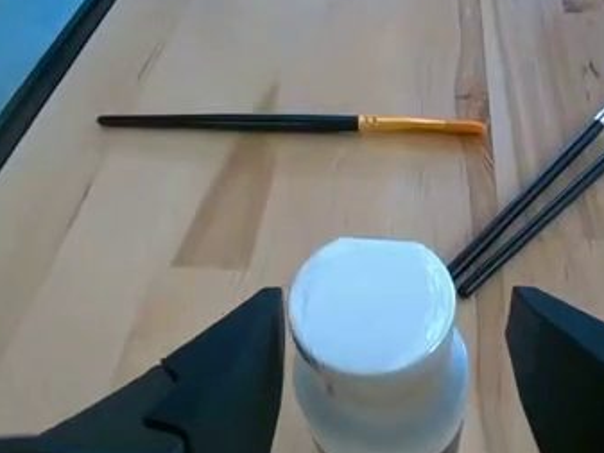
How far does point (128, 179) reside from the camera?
0.265 meters

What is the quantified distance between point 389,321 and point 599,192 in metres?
0.169

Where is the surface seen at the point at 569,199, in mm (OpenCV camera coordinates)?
(103, -10, 217)

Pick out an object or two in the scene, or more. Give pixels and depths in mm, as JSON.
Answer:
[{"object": "upright white-capped bottle", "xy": [371, 360], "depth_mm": 86}]

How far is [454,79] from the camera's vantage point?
275 millimetres

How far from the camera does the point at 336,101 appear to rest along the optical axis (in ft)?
0.913

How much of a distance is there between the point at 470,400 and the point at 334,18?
228 mm

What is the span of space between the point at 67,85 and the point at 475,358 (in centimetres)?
25.5

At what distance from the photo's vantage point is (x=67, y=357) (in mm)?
211

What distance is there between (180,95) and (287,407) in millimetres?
176

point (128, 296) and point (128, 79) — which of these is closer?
point (128, 296)

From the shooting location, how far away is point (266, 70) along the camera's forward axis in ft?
0.988

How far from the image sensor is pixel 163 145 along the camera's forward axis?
0.905 ft

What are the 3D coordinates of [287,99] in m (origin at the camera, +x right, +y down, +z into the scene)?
(-0.007, -0.062, 0.285)

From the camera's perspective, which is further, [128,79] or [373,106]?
[128,79]

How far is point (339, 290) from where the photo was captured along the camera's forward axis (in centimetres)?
9.3

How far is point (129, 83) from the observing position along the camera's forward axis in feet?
1.026

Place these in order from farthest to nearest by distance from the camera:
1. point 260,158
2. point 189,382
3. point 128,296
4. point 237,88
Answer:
point 237,88
point 260,158
point 128,296
point 189,382
